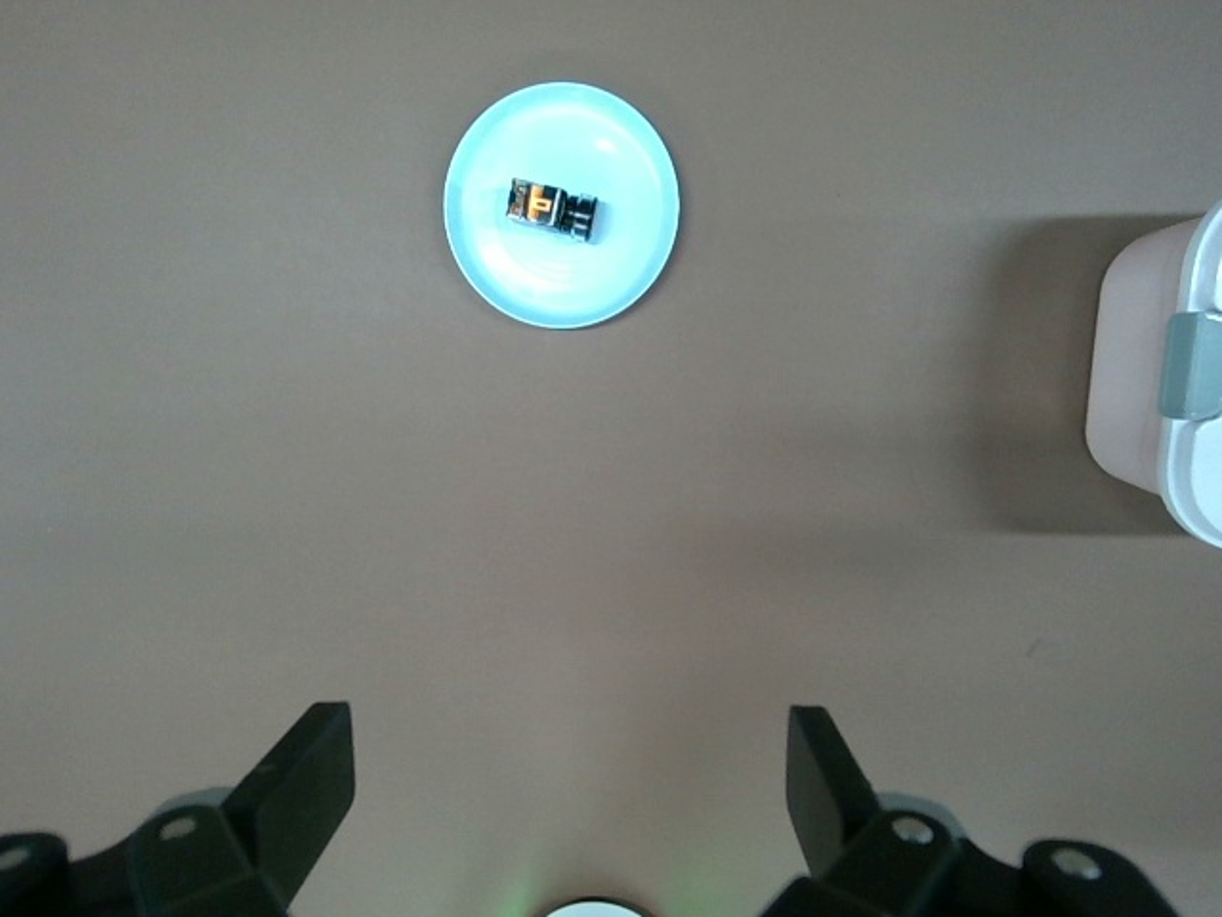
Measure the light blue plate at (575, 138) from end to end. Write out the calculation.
Real size ≈ 18.5 cm
Edges: (561, 83), (561, 327)
Size in pixels = 327 - 83 = 244 px
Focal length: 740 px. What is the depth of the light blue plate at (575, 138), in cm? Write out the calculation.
Depth = focal length * real size / size in pixels = 740 * 18.5 / 244 = 56.1 cm
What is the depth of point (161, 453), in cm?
64.4
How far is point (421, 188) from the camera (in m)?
0.596
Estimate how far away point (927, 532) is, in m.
0.628
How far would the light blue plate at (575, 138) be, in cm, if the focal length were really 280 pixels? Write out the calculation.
Depth = focal length * real size / size in pixels = 280 * 18.5 / 244 = 21.2 cm
